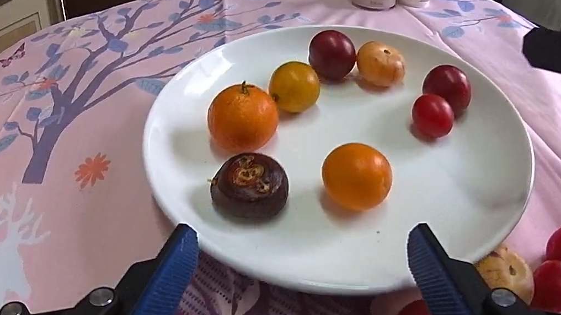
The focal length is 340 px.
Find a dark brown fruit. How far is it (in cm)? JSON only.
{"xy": [250, 189], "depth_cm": 17.1}
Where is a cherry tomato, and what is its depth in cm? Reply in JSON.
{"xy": [431, 112], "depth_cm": 22.0}
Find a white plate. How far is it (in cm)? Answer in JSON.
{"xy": [467, 184], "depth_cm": 19.7}
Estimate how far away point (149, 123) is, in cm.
19.8
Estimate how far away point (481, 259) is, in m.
0.134
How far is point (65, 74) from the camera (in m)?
0.335
